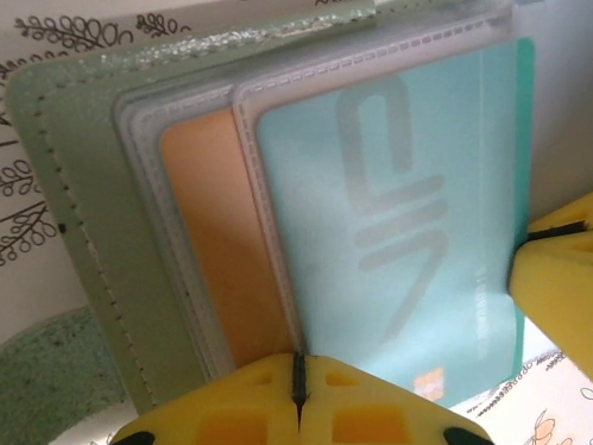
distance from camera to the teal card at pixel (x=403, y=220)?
9 centimeters

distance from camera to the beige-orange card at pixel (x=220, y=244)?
8 centimeters

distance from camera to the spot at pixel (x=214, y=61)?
7 centimeters

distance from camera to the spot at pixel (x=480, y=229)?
10 centimeters

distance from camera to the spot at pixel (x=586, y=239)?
9 centimeters

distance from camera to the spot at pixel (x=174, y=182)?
7 centimeters

